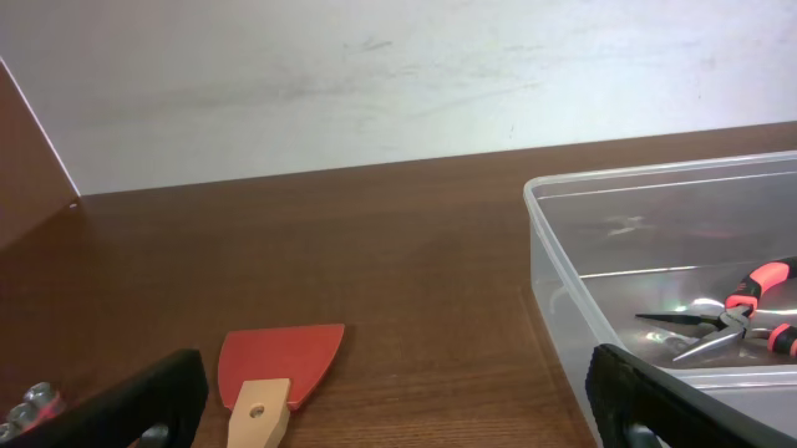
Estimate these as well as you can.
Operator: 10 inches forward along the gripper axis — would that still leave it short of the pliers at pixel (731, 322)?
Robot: No.
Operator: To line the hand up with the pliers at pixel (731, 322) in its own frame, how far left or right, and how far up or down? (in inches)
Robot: 9.1 to the right / 4.4 down
